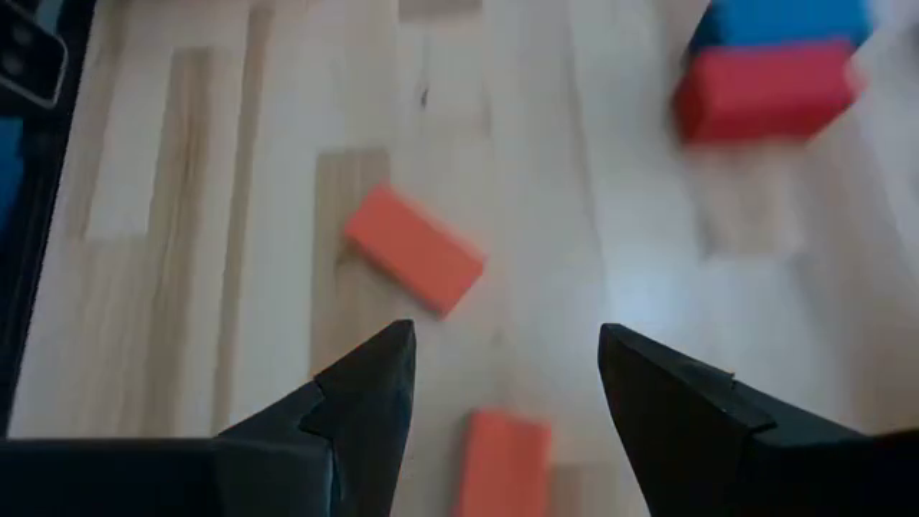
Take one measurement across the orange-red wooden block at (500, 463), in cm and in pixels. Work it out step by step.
Physical size ≈ 3.4 cm
Endpoints: (463, 463), (550, 463)
Size in pixels = 550 − 463 = 87 px
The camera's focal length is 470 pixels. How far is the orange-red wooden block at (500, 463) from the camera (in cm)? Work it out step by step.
Depth = focal length × physical size ÷ size in pixels = 470 × 3.4 ÷ 87 = 18.4 cm
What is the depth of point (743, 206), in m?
0.20
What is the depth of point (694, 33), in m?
0.23
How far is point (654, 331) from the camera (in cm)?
19.4
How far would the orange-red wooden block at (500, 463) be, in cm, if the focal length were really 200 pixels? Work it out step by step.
Depth = focal length × physical size ÷ size in pixels = 200 × 3.4 ÷ 87 = 7.8 cm
